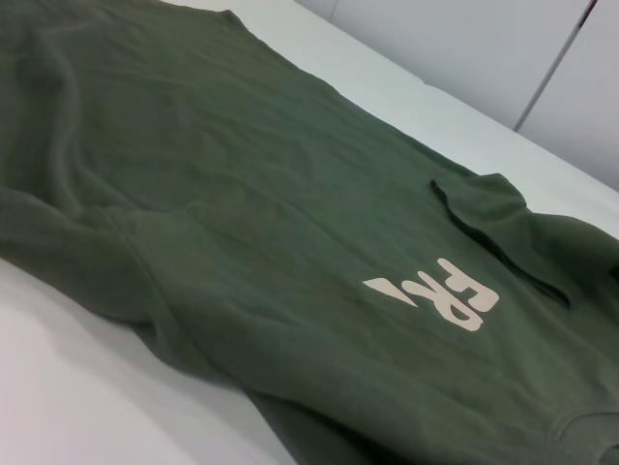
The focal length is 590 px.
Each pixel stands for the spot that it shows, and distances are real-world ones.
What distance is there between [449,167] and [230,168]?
0.263 m

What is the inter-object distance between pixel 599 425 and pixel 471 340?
0.247ft

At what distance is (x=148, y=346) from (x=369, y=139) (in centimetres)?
37.3

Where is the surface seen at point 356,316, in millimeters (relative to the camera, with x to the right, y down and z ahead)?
(28, 42, 307)

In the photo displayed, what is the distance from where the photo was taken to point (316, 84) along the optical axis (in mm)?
640

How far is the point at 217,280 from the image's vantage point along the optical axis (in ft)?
0.856

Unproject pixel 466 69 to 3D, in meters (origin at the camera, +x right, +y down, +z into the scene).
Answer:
(0.256, -0.263, 0.933)

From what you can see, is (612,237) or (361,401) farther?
(612,237)

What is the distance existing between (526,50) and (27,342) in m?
0.846

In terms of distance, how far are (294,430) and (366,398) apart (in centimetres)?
3.7

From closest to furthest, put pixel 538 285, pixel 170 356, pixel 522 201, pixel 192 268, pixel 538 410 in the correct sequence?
1. pixel 170 356
2. pixel 192 268
3. pixel 538 410
4. pixel 538 285
5. pixel 522 201

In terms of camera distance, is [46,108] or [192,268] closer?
[192,268]

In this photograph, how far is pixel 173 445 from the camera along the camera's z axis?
20.5 centimetres

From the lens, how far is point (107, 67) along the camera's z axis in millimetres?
458

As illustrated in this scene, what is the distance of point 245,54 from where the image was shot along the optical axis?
635mm

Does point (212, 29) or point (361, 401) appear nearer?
point (361, 401)

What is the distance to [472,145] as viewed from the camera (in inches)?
27.99

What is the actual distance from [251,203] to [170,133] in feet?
0.287

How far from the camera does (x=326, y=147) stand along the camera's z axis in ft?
1.639

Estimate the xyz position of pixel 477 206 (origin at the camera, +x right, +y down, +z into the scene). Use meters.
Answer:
(0.147, -0.025, 0.499)

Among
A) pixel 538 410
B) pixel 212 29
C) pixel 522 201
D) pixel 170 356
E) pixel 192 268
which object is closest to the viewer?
pixel 170 356

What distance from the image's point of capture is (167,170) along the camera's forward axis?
0.360 meters

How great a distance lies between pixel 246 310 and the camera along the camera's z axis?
24.5 cm
